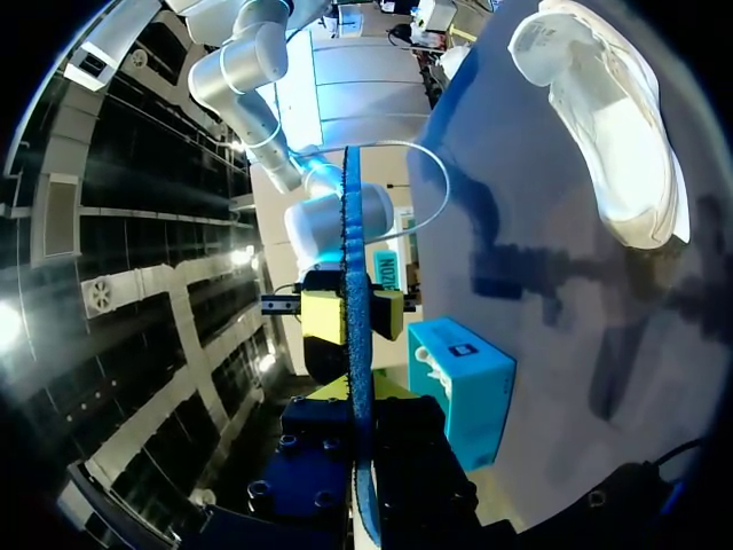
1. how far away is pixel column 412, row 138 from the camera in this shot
Roughly 1956 mm
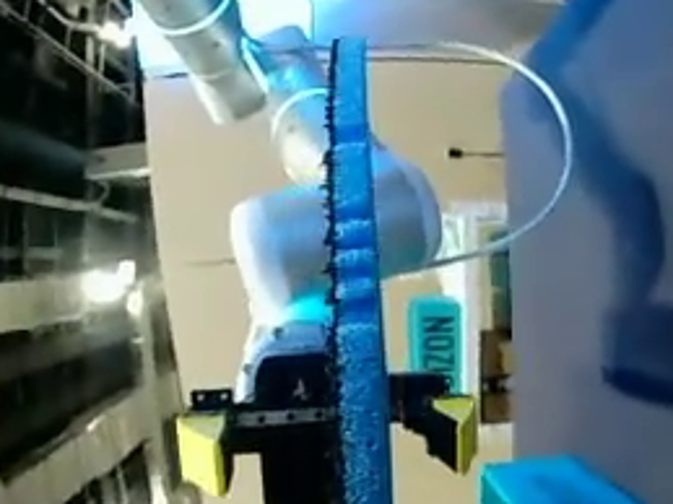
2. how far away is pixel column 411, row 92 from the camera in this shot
Roughly 2162 mm
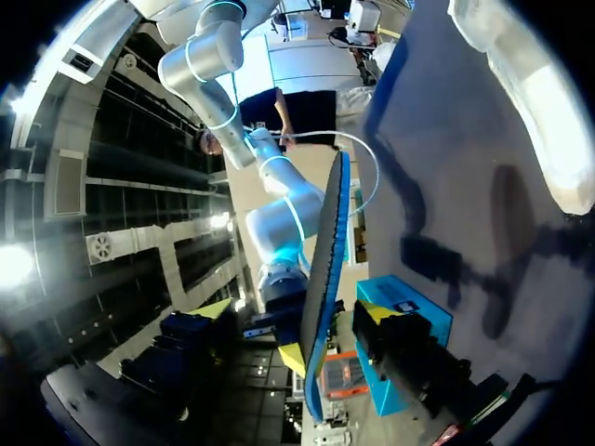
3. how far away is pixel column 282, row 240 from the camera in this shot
Roughly 383 mm
